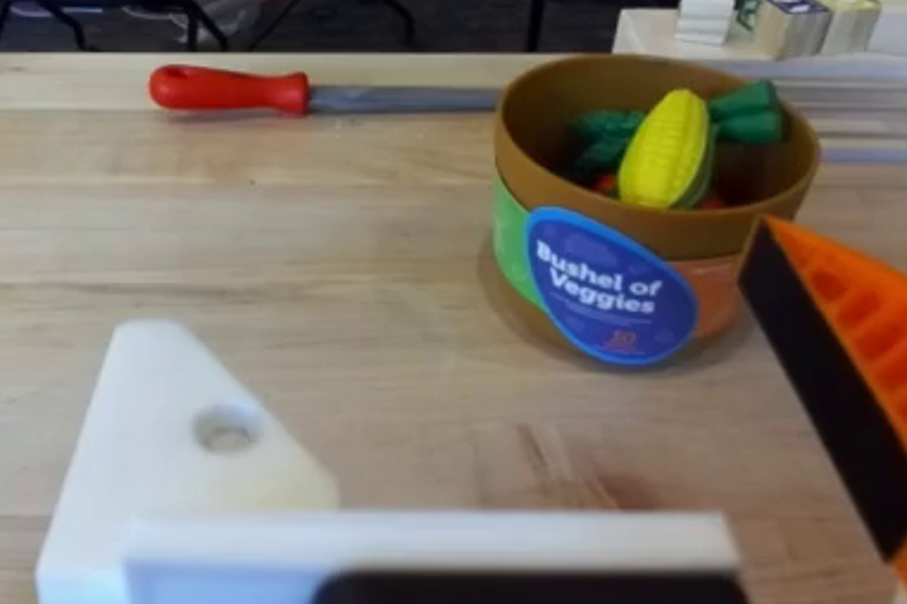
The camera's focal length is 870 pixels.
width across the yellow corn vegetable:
3.1 cm.
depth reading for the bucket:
35.6 cm.
